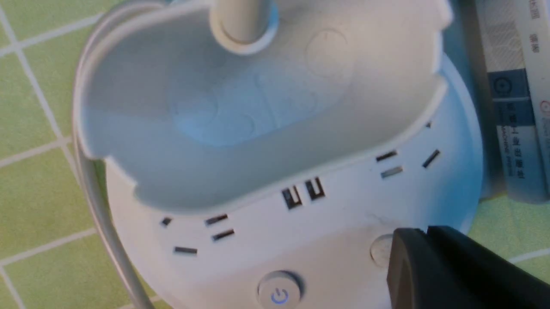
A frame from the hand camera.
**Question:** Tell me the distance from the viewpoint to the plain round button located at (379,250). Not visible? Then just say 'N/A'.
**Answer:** Approximately 5.6 inches

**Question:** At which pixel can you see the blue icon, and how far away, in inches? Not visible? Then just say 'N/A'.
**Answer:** (279,294), 5.6 inches

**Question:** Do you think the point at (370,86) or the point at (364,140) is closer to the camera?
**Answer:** The point at (364,140)

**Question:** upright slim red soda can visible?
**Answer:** Nope

